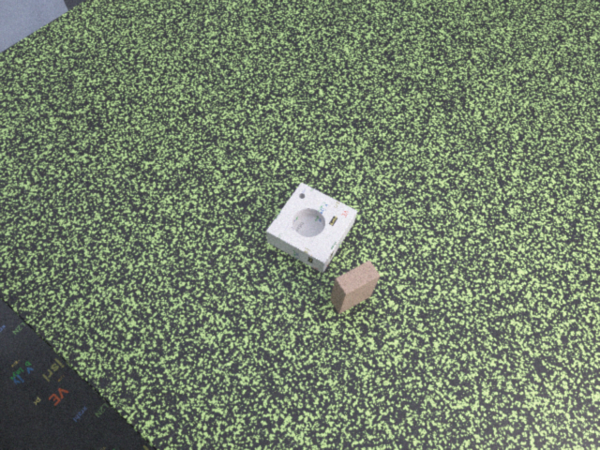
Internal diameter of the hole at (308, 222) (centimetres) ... 4.6 cm
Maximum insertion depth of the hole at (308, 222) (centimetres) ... 2.1 cm
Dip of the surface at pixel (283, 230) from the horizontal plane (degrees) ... 0 deg
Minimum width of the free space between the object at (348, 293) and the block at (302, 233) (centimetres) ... 3.8 cm
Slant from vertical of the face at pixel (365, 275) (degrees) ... 90 deg
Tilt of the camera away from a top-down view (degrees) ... 29 deg
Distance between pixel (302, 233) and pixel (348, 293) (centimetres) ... 13.7 cm
